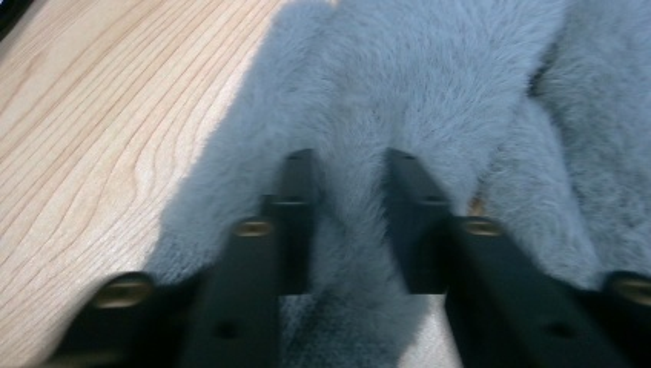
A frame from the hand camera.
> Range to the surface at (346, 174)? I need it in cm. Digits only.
10.6
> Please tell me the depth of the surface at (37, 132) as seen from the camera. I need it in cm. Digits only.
13.4
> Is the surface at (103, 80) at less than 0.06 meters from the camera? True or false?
false
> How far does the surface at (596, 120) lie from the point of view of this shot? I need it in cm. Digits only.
9.6
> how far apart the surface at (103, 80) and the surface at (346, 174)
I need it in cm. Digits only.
11.6
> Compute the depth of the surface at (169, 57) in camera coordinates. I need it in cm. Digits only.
14.6
